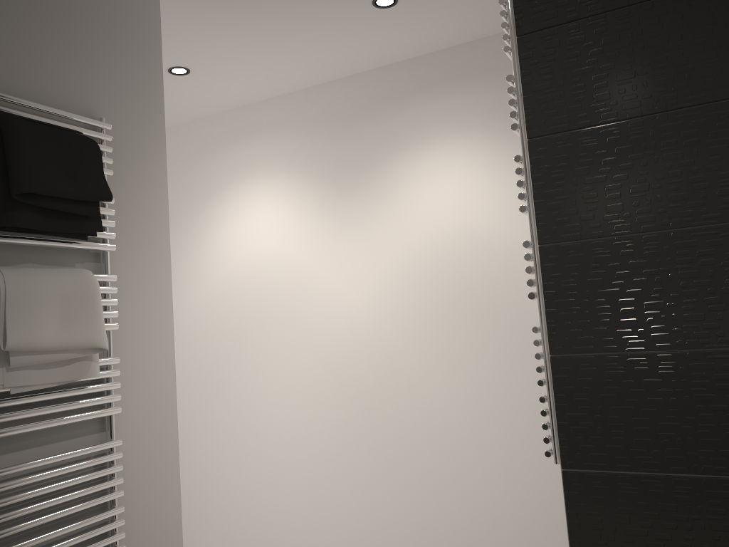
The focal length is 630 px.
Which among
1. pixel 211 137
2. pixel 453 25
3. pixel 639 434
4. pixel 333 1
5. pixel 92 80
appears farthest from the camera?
pixel 211 137

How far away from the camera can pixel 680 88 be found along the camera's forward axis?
148cm

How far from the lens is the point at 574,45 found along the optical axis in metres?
1.60

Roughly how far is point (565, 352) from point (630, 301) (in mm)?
199

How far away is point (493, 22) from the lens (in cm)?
283

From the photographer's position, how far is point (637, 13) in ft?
5.05

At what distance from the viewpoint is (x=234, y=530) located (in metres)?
3.50

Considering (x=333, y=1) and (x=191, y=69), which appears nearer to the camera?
(x=333, y=1)

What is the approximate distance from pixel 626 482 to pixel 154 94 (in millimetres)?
1802

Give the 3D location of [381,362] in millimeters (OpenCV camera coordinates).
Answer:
(83, 544, 3136)

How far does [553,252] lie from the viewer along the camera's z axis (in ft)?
5.25

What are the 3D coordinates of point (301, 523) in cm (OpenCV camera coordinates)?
(-33, 141, 330)

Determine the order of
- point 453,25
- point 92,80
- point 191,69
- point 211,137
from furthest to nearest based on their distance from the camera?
point 211,137 > point 191,69 > point 453,25 > point 92,80

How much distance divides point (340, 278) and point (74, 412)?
1728 millimetres

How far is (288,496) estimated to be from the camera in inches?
132

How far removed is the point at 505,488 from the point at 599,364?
1496 millimetres

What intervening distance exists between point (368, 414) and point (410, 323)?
513mm

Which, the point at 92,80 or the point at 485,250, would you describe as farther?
the point at 485,250

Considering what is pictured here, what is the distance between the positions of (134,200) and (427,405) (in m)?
1.70

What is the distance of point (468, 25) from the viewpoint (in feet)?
9.32

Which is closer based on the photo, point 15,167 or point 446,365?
point 15,167

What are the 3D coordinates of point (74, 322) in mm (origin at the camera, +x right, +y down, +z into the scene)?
(-744, 178, 1618)

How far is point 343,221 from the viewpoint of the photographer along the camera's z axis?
3.29 m
